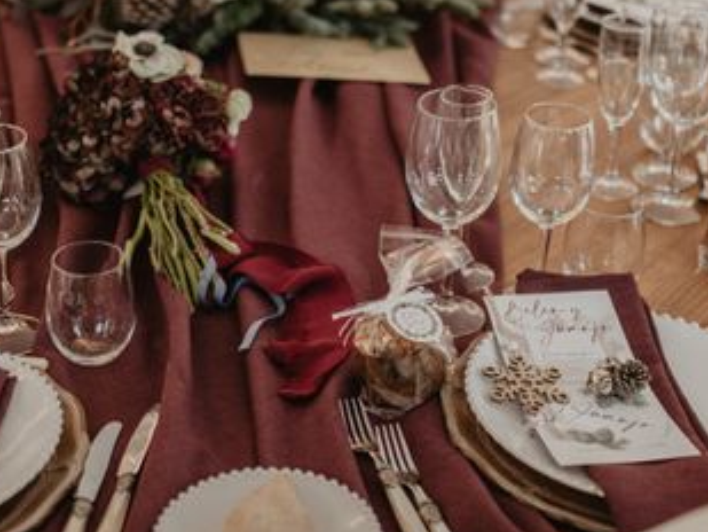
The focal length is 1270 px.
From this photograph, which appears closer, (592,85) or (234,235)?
(234,235)

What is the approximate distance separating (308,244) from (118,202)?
0.24 meters

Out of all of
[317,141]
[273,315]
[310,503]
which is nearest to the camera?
[310,503]

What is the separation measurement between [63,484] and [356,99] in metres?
0.85

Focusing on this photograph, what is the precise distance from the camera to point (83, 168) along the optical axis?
1.45m

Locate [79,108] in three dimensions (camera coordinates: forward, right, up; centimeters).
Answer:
(148, -32, 18)

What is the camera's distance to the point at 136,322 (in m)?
1.31

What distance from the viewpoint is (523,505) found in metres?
1.10

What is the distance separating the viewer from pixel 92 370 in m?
1.24

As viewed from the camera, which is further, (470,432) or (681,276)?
(681,276)

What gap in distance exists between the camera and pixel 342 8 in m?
1.90

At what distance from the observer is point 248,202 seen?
5.03ft

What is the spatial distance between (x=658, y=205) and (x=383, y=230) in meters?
0.40

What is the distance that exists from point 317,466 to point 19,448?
26 cm

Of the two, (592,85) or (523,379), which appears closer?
(523,379)

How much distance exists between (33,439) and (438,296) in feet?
1.62

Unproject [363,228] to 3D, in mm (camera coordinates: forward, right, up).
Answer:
(1515, 11, 45)

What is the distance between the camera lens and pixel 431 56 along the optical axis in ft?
6.35

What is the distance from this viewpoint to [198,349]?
1.29 meters

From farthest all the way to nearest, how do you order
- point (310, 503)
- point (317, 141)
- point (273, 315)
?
point (317, 141)
point (273, 315)
point (310, 503)

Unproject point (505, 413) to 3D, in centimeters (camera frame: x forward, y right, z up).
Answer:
(117, 14, -13)

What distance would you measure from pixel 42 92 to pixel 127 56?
1.04 feet

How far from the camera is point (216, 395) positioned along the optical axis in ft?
4.02
